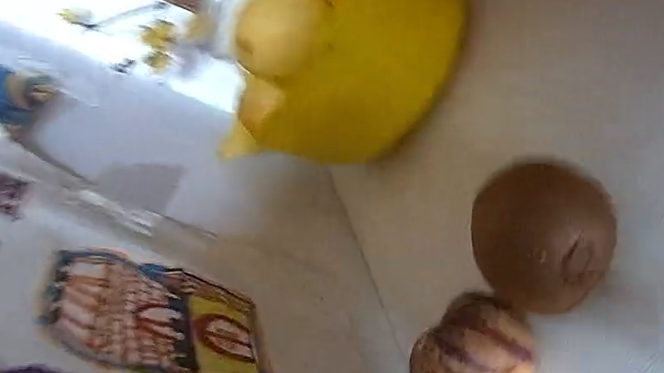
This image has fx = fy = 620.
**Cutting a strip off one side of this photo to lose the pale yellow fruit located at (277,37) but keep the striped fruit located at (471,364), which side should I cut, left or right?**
left

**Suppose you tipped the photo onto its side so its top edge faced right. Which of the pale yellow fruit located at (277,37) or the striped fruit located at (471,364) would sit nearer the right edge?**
the pale yellow fruit

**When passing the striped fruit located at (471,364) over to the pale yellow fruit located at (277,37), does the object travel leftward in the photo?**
yes

